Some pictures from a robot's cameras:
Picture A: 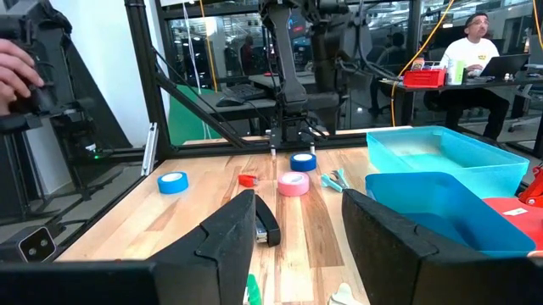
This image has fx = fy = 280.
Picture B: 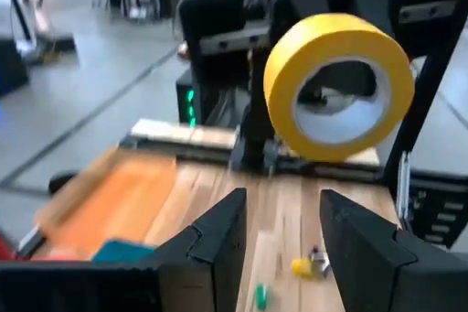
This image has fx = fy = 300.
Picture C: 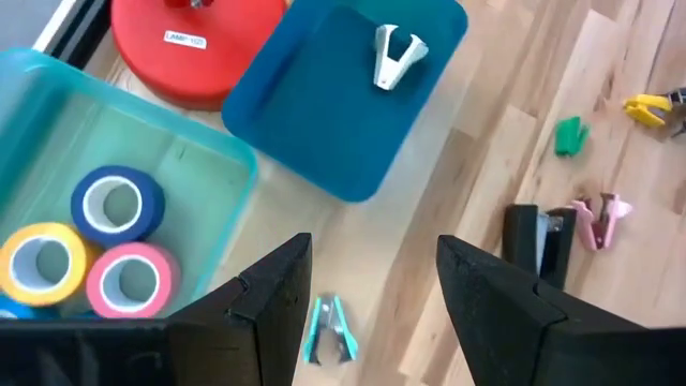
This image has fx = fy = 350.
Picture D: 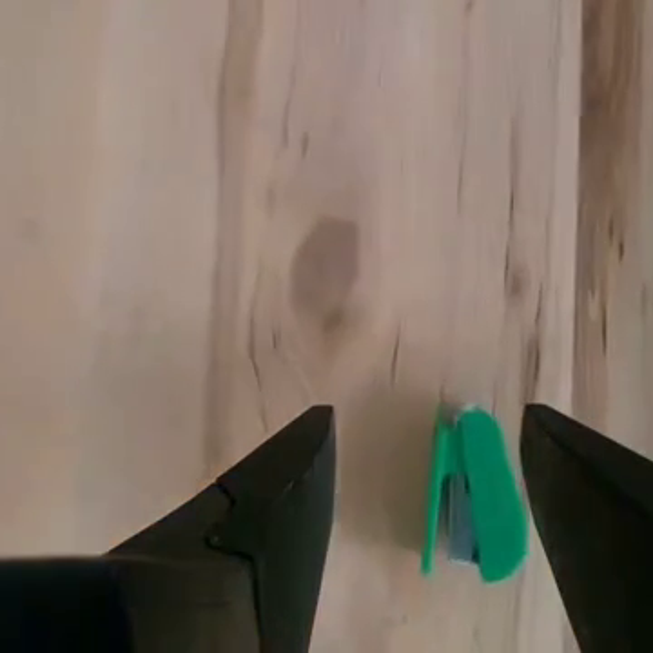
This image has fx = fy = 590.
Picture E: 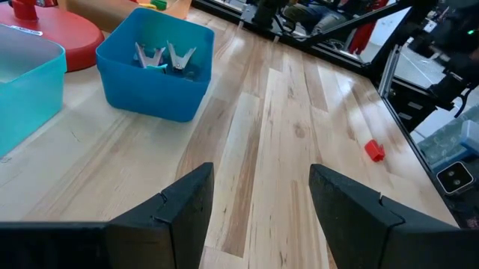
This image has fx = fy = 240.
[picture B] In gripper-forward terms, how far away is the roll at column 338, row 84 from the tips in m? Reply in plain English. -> Counting only the direction the gripper points, the roll at column 338, row 84 is ahead of the jaw tips by 0.065 metres.
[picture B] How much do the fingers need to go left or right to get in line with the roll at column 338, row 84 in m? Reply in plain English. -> The side offset from the fingertips to the roll at column 338, row 84 works out to 0.033 metres right.
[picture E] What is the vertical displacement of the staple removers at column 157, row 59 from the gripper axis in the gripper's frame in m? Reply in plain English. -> In the wrist view, the vertical jog that puts the tool tip in line with the staple removers at column 157, row 59 is 0.041 metres up.
